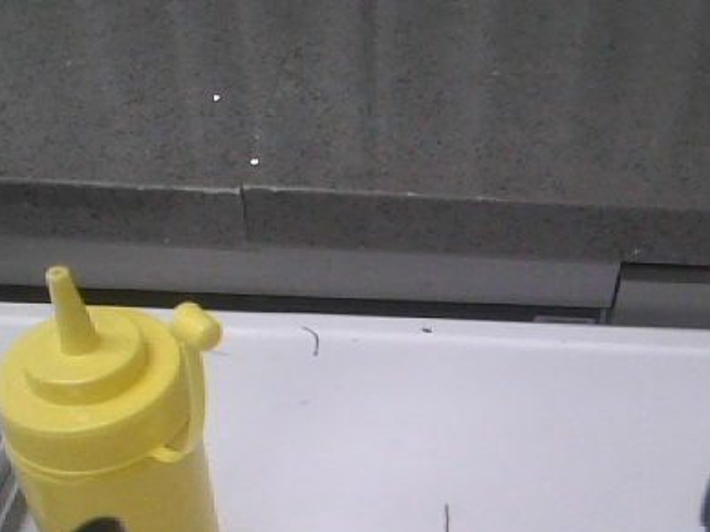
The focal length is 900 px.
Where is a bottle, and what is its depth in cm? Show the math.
Pixel: (101, 388)
Edges: (18, 482), (207, 475)
Span in the image = sqrt((207 - 18)^2 + (482 - 475)^2) = 189 px
Physical span: about 6.1 cm
Distance from the camera = focal length * physical span / span in the image = 900 * 6.1 / 189 = 29.0 cm
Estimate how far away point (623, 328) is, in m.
0.561
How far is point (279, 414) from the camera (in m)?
0.500
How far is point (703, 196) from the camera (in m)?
0.507
